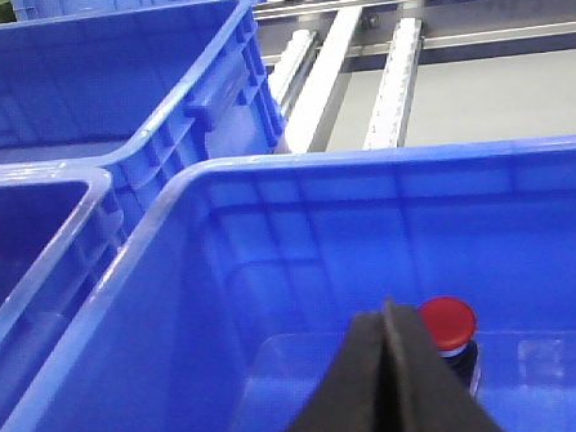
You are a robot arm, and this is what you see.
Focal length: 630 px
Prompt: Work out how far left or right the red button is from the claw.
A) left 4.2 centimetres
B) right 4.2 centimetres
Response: B

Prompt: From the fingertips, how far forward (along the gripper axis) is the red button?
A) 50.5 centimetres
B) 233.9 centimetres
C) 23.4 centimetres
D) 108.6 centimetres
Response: C

